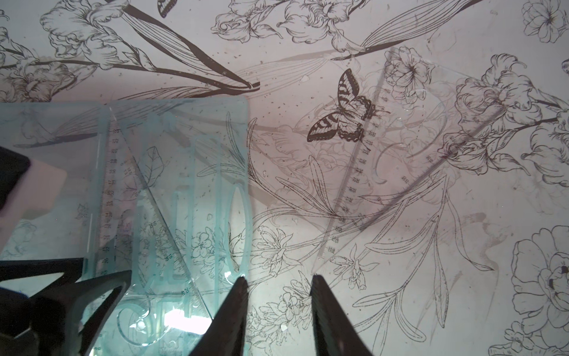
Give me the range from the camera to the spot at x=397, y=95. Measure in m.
Around 0.220 m
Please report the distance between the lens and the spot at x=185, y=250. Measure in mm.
Around 200 mm
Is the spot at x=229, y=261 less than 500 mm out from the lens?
Yes
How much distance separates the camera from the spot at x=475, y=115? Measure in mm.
Around 215 mm
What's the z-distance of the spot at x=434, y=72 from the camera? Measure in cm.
Around 22.3 cm
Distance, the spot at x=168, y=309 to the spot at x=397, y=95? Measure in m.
Around 0.312 m
